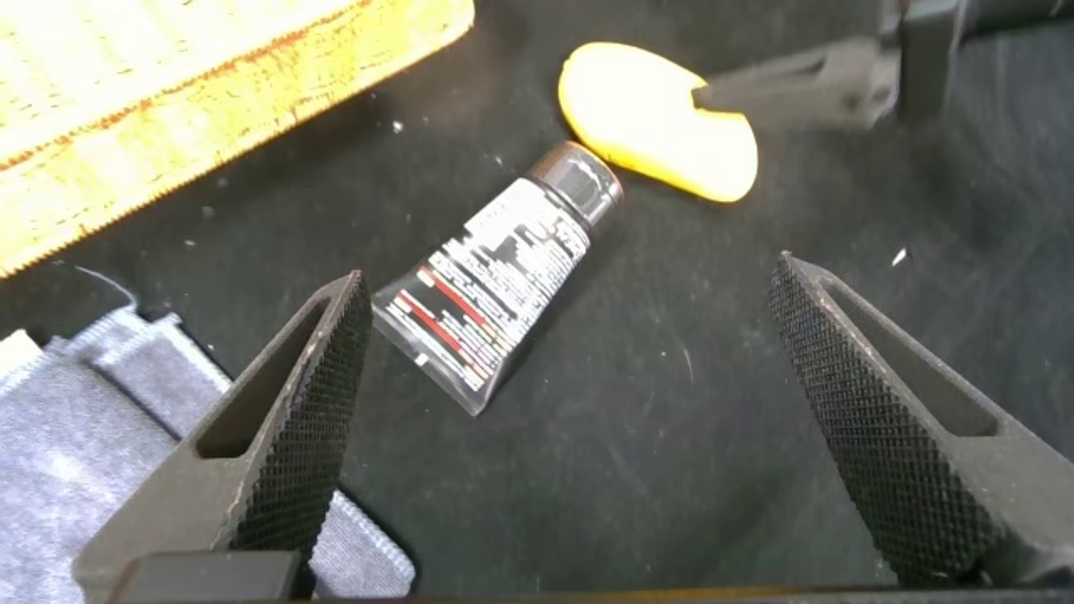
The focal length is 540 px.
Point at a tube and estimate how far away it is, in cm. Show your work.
Location: (457, 311)
Opposite edges: (417, 365), (602, 161)
Apparent span = sqrt((602 - 417)**2 + (365 - 161)**2) = 275 px
True span ~ 13.2 cm
Depth = focal length * true span / apparent span = 540 * 13.2 / 275 = 25.9 cm
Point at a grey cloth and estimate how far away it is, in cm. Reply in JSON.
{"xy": [128, 376], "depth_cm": 22.1}
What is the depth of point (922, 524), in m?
0.08
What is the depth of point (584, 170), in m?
0.26
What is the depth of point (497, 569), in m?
0.24
